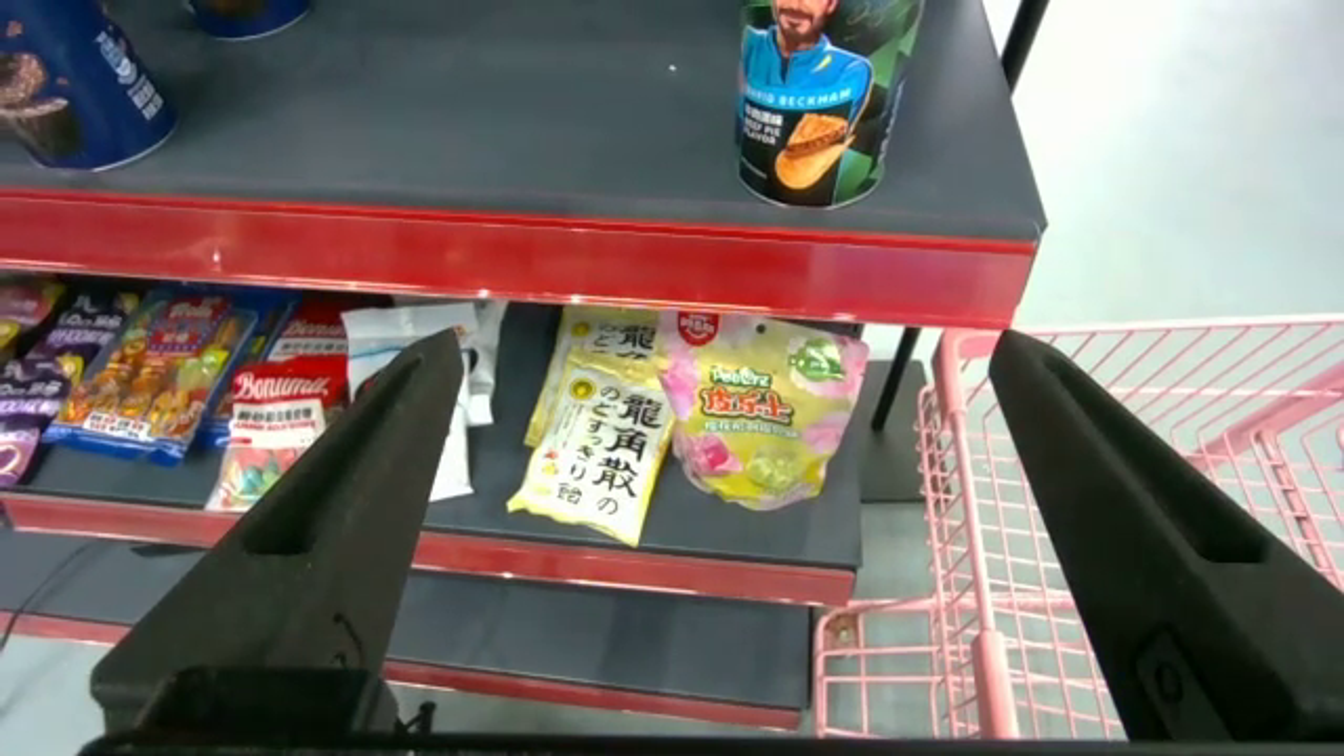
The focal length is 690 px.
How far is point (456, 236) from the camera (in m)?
0.30
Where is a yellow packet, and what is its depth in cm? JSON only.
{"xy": [759, 374], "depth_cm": 54.9}
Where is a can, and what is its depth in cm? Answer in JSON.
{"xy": [828, 49], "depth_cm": 22.3}
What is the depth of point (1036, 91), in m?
1.85
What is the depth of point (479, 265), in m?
0.30
